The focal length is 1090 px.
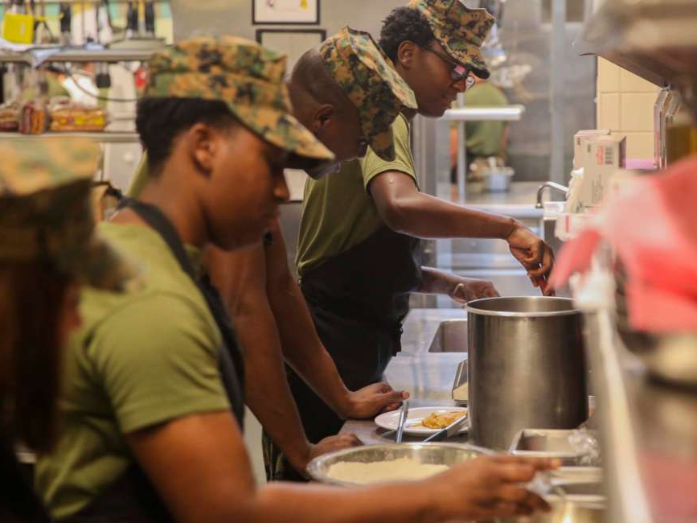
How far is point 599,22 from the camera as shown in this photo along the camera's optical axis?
1270 millimetres

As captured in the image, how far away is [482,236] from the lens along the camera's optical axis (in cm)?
321

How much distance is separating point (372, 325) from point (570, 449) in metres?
1.32

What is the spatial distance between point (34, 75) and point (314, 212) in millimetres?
3551

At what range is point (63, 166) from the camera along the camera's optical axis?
1.03 meters

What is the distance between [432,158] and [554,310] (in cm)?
366

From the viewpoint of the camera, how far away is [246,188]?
5.32 ft

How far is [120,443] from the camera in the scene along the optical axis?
152cm

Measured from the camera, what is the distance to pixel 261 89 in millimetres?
1636

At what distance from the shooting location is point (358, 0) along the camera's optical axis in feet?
19.1

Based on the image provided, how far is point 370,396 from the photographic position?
277 centimetres

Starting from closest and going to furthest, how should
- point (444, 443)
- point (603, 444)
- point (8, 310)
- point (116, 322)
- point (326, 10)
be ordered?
point (8, 310) → point (603, 444) → point (116, 322) → point (444, 443) → point (326, 10)

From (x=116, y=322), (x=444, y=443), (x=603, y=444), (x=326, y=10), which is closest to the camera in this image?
(x=603, y=444)

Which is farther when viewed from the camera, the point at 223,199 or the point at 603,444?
the point at 223,199

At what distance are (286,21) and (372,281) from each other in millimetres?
3013

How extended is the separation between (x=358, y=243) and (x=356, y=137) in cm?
73

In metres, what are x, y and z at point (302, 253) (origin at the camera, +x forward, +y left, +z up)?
(3.29, 0.14, 0.03)

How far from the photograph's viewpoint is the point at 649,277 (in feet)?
3.31

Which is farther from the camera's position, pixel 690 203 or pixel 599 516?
pixel 599 516

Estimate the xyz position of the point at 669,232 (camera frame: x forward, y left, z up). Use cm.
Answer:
(102, -30, 3)

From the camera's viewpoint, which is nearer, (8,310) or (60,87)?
(8,310)

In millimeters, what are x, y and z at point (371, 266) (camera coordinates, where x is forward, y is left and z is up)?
(3220, -66, -15)

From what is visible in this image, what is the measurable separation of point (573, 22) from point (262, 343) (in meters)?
4.71
